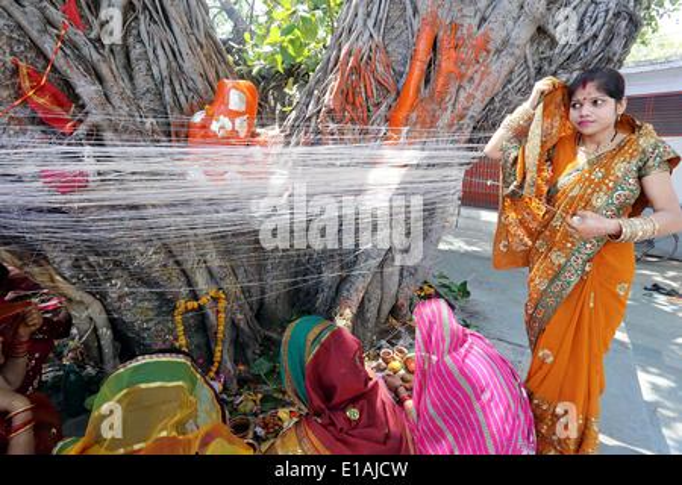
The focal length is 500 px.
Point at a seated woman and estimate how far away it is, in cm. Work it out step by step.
Location: (156, 413)
Endpoints: (55, 449), (223, 409)
Apparent size = sqrt((223 - 55)^2 + (449 - 409)^2) = 173 px
Actual size ≈ 51.1 cm
Depth = focal length * actual size / apparent size = 500 * 51.1 / 173 = 147.7 cm
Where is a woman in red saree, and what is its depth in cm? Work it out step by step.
Location: (335, 396)
Endpoints: (291, 323), (372, 453)
Apparent size = sqrt((372 - 291)^2 + (453 - 323)^2) = 153 px
Actual size ≈ 49.9 cm
Depth = focal length * actual size / apparent size = 500 * 49.9 / 153 = 163.1 cm
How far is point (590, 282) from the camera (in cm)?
209.5
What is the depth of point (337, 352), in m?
1.642
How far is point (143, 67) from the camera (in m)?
2.238
